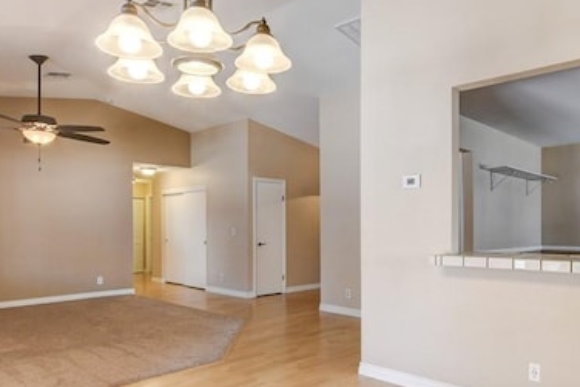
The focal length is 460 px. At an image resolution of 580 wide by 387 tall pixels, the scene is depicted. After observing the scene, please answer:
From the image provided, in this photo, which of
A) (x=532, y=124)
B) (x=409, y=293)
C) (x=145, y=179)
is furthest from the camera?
(x=145, y=179)

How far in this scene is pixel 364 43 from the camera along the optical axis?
375 cm

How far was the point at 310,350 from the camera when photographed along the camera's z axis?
439 centimetres

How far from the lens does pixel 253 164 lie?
25.5 ft

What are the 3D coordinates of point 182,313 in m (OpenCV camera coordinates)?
(-1.43, 1.66, 6.29)

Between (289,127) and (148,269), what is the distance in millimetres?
5496

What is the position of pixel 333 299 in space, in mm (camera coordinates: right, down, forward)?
(630, 1498, 6260)

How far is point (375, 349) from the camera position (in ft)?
11.6

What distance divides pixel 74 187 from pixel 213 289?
2.81 meters

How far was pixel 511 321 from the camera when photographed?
9.13 feet

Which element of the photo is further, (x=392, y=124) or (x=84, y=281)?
(x=84, y=281)

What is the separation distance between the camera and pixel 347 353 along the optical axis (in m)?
4.24

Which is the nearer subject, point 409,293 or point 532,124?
point 409,293

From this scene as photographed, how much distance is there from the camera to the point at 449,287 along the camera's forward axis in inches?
122

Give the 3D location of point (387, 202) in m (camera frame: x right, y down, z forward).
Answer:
(0.77, 0.08, 3.51)

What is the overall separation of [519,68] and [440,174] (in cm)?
84

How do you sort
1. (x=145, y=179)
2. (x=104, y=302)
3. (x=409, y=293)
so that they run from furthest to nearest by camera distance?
(x=145, y=179), (x=104, y=302), (x=409, y=293)

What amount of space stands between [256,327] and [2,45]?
3978 mm

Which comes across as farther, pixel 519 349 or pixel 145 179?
pixel 145 179

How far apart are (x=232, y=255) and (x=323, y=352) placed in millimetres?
3878

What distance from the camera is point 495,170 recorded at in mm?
4597

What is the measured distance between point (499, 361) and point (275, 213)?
18.1 ft

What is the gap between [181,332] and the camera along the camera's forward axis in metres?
5.23
